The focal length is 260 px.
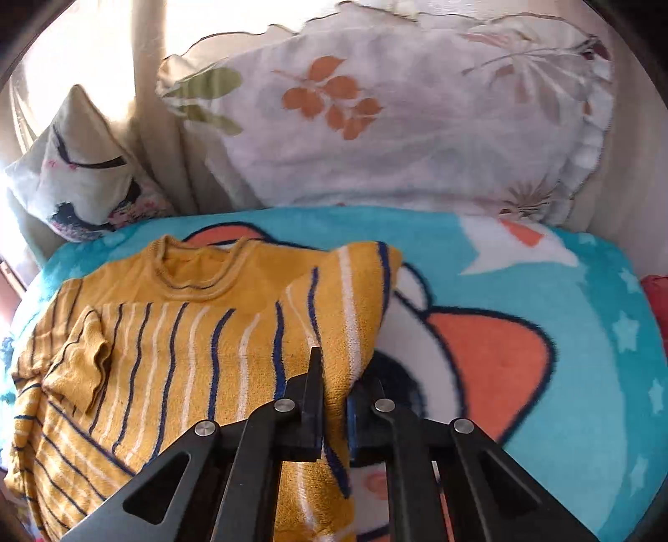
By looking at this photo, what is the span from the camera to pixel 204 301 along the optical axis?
7.61 inches

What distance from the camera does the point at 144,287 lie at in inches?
8.27

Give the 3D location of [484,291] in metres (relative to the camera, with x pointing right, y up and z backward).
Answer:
(0.129, -0.003, -0.186)

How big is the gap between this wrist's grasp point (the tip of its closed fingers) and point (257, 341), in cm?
5.3

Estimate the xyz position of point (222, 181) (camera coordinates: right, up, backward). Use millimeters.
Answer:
(-126, 125, -265)

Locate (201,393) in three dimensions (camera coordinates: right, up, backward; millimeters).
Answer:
(-84, -70, -142)

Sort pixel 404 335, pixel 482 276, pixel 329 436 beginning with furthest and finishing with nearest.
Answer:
1. pixel 482 276
2. pixel 404 335
3. pixel 329 436

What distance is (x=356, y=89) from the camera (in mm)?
154

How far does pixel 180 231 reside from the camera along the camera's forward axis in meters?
0.28

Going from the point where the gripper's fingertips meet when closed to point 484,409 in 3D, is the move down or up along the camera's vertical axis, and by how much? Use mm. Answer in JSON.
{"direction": "down", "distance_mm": 41}

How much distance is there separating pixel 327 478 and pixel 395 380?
82 mm

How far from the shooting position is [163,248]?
23.7 centimetres

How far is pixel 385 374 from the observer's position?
0.15 meters

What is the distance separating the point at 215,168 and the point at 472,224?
28.4 cm

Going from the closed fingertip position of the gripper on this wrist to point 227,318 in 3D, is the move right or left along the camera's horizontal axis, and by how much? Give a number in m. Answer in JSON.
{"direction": "left", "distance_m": 0.075}

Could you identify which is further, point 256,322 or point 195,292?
point 195,292

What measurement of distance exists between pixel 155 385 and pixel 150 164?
30.1 centimetres

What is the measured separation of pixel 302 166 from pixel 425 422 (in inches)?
8.91

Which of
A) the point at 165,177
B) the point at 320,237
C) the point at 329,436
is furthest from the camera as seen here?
the point at 165,177

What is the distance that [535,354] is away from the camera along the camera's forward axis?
14.1 centimetres

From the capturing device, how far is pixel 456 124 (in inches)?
6.34

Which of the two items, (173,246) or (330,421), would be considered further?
(173,246)

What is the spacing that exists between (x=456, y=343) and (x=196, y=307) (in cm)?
19.7

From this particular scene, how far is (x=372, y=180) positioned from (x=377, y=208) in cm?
3.4

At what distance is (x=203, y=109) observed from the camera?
6.90 inches

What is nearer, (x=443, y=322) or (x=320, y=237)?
(x=443, y=322)

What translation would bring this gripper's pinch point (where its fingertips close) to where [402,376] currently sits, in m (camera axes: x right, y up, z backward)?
(0.045, -0.020, -0.023)
